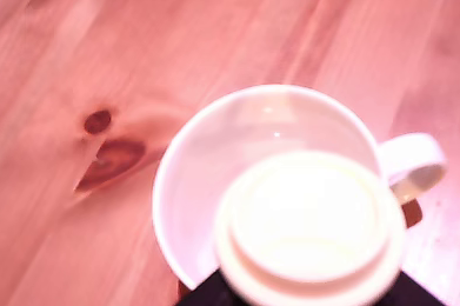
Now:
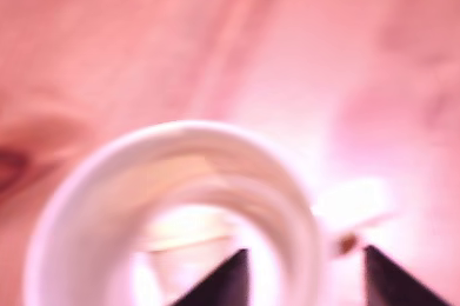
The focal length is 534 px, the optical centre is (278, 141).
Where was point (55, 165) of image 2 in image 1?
[165, 151]
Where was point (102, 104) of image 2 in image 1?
[202, 104]
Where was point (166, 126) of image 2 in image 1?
[260, 89]
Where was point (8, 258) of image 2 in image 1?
[127, 224]
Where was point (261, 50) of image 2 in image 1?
[331, 58]
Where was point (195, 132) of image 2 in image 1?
[282, 93]
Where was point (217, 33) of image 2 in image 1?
[294, 46]
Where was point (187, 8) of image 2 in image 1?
[270, 28]
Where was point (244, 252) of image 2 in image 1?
moved
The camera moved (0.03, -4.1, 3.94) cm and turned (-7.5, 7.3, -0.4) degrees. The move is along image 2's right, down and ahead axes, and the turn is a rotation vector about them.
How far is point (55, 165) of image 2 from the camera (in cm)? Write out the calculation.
Match in image 1: (165, 151)
Lens distortion: small
Without the rotation = (165, 151) rotated by (7.5, -7.3, 0.4) degrees = (91, 79)
Shift in y = 79 - 165 = -86 px
Pixels from centre = 79 - 141 = -62 px
Depth = (focal length × move down - pixels from centre × move ahead) / shift = (534 × (-4.1) - (-62) × 3.94) / (-86) = (-2189.4 - (-244.28)) / (-86) = -1945.12 / (-86) = 22.6 cm
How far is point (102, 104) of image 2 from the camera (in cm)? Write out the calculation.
Match in image 1: (202, 104)
Lens distortion: small
Without the rotation = (202, 104) rotated by (7.5, -7.3, 0.4) degrees = (129, 30)
Shift in y = 30 - 104 = -74 px
Pixels from centre = 30 - 141 = -111 px
Depth = (focal length × move down - pixels from centre × move ahead) / shift = (534 × (-4.1) - (-111) × 3.94) / (-74) = (-2189.4 - (-437.34)) / (-74) = -1752.06 / (-74) = 23.7 cm
